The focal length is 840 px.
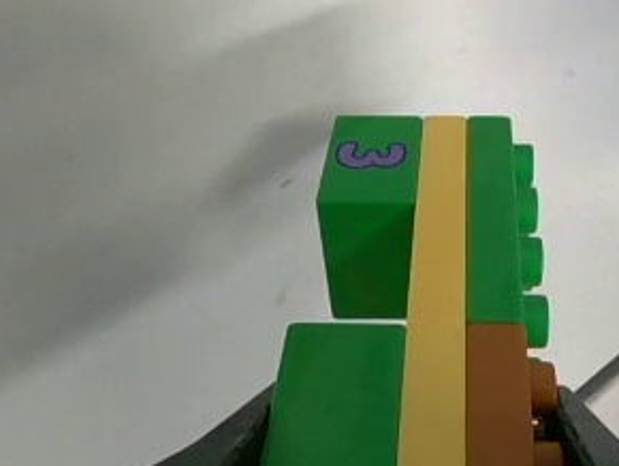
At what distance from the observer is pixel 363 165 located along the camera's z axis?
0.538ft

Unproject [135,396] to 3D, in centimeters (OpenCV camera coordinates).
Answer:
(-4.3, 4.1, 21.7)

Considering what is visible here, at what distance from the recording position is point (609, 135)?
1.076 feet

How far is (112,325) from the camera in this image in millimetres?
210

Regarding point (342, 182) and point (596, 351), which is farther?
point (596, 351)

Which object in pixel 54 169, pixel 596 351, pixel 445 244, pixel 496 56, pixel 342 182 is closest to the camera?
pixel 445 244

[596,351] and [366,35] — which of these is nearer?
[366,35]

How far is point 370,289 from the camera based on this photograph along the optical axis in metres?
0.17

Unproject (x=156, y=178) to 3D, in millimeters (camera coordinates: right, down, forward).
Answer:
(-35, -13, 210)

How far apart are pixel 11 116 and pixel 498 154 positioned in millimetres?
102

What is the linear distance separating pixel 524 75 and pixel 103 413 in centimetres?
17.7

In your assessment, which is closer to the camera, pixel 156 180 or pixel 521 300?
pixel 521 300

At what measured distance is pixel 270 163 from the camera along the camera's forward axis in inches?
9.04

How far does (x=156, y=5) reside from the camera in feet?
0.67

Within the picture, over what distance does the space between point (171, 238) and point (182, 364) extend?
3.4 cm

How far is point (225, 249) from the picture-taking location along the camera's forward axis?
0.23 m

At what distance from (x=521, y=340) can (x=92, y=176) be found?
0.381ft

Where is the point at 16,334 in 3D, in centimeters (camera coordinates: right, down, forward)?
(-6.4, 2.3, 19.6)

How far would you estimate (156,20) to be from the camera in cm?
20.4

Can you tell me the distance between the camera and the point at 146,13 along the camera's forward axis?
0.20m

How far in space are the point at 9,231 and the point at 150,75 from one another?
0.05 m

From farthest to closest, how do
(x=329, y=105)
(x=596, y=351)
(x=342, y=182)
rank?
1. (x=596, y=351)
2. (x=329, y=105)
3. (x=342, y=182)

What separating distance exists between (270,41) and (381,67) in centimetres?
3.9
